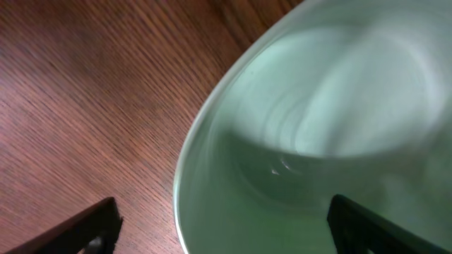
Across and up/down, how far is the pale green cup at (322, 124) from where the TCP is pointing (mm)? Format: JSON Count left and down as positive.
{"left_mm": -44, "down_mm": -28}
tcp to the pale green cup at (322, 124) along the approach axis, how far
Answer in mm. Format: JSON
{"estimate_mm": 22}
